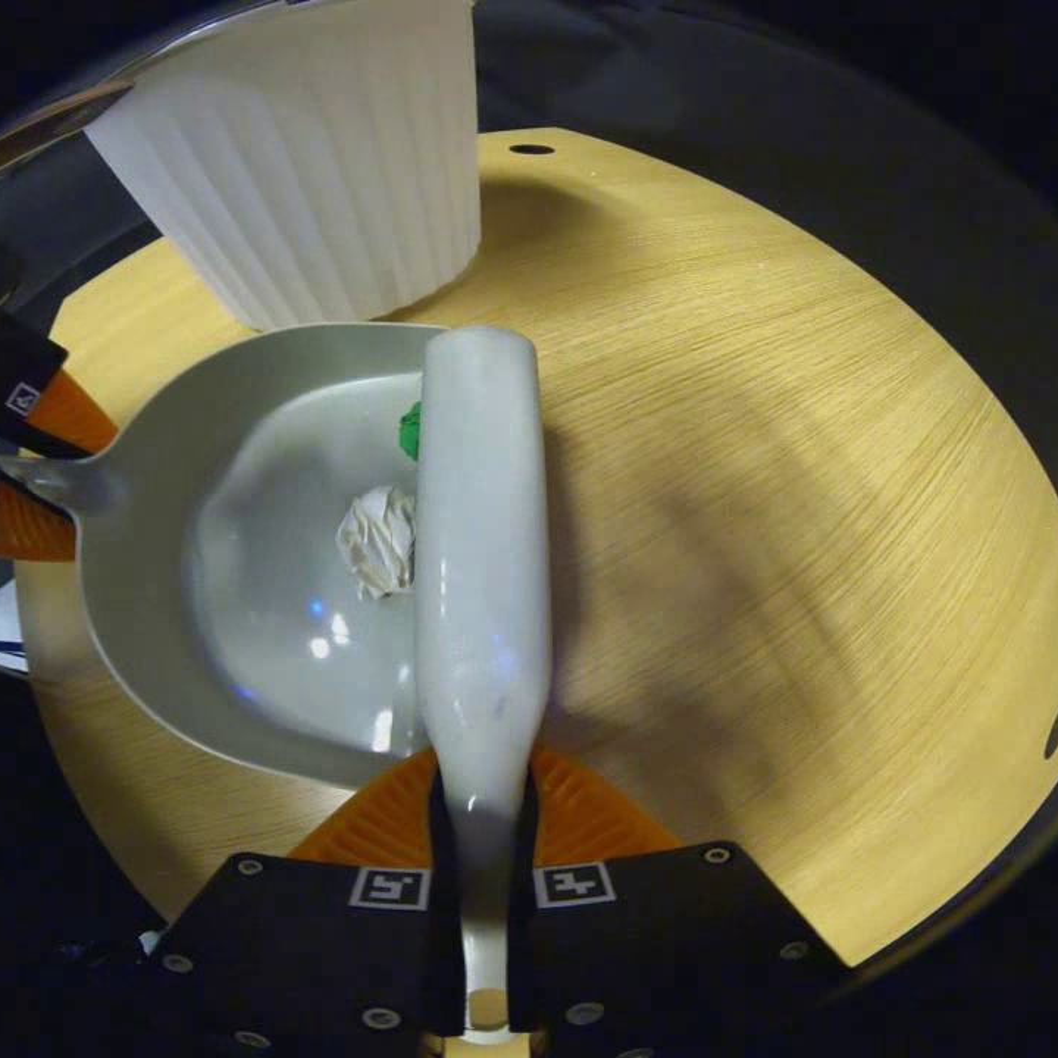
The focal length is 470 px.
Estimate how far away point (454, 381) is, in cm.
13.2
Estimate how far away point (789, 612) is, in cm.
19.6
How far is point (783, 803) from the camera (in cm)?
16.4
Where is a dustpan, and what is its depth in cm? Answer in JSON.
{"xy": [241, 588], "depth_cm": 20.8}
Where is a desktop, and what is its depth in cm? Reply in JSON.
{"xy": [773, 513], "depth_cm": 21.5}
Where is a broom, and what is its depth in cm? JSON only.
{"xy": [481, 544], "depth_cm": 12.1}
